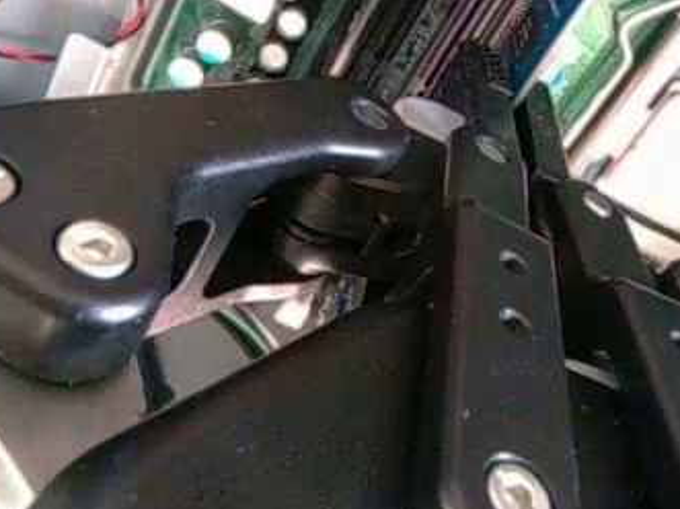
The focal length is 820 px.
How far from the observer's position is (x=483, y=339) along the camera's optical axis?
0.082 meters

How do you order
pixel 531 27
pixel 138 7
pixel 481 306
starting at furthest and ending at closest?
pixel 138 7
pixel 531 27
pixel 481 306

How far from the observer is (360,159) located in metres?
0.110

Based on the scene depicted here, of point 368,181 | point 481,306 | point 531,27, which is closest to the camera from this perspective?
point 481,306

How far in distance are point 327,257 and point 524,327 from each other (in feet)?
0.120

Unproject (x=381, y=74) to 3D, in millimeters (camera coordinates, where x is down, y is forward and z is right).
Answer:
(-40, 177, 9)

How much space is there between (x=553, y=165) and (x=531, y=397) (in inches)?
2.61

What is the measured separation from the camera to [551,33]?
15.0 cm

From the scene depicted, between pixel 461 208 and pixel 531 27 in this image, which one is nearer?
pixel 461 208

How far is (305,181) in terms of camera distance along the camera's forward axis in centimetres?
11.0

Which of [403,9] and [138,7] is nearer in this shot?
[403,9]

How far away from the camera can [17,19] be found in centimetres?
20.4

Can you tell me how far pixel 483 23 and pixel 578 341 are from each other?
88mm

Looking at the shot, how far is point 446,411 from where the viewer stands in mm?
73

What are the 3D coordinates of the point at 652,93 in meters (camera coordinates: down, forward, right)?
(-0.036, 0.173, 0.070)

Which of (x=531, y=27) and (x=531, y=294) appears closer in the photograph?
(x=531, y=294)

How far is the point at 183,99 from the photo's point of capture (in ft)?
0.330

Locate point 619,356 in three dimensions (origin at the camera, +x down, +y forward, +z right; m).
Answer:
(0.012, 0.094, 0.033)

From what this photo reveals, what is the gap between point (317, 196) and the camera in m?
0.112

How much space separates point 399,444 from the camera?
0.250 ft

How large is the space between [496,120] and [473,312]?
0.195ft

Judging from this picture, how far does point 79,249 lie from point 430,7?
0.113 m

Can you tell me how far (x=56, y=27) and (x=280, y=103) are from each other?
0.119 metres
